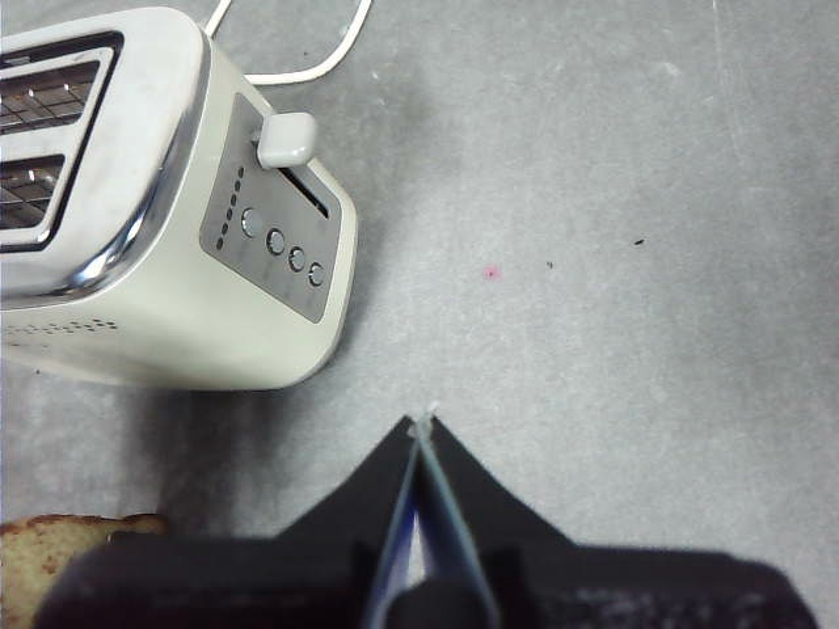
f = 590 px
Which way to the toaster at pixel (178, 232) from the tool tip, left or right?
Hmm, left.
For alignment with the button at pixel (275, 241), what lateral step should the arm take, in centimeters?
Probably 7.8 cm to the left.
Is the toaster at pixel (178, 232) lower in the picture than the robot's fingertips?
No.
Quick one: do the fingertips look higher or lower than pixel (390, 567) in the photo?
In the photo, the fingertips appear higher than pixel (390, 567).
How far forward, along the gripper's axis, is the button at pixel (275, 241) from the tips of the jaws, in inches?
That'd be 7.0 in.
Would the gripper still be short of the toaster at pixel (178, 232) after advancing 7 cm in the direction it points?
yes
